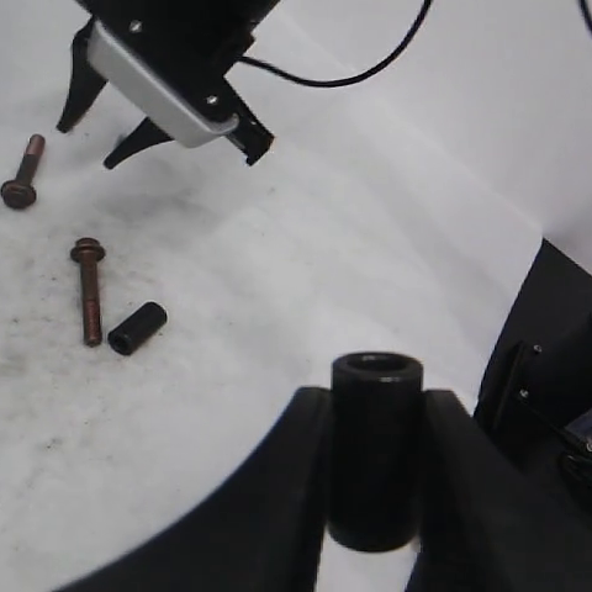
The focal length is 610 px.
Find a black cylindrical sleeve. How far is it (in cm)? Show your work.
Position in the image: (376, 458)
Edge pixels: (374, 552), (378, 352)
Size in the image = √((378 - 374)² + (552 - 352)²) = 200 px
Actual size ≈ 3.6 cm
Distance = focal length · actual size / size in the image = 610 · 3.6 / 200 = 11.0 cm
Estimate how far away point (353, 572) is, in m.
0.347
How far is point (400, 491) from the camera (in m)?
0.109
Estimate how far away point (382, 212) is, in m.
0.611
